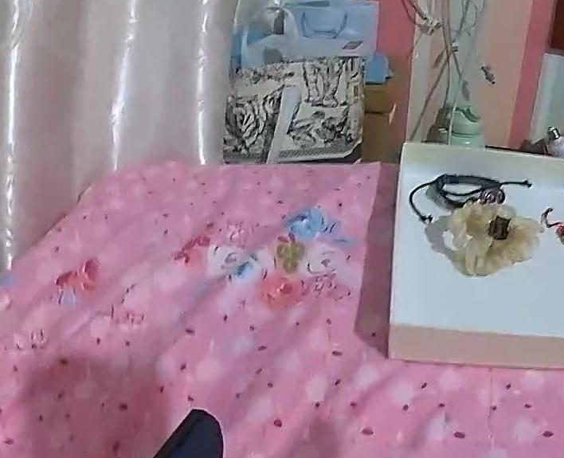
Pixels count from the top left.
- Tell me the distance between the camera and the surface at x=270, y=407.
- Around 26.4 centimetres.
- does the surface at x=475, y=325 sit further than 60 centimetres away from the lens
Yes or no?
- No.
- how about the surface at x=68, y=134, is it farther than 19 centimetres from the camera
Yes or no?
- Yes.
- Is the camera closer to the surface at x=78, y=286 than to the surface at x=279, y=24? Yes or no?
- Yes.
- Estimate depth: the surface at x=256, y=159.
- Around 71.7 centimetres.
- Give the depth of the surface at x=366, y=150 relative to the camera.
- Around 86.3 centimetres.
- How far is it from the surface at x=256, y=159 over to the surface at x=475, y=325?
- Around 47.4 centimetres.
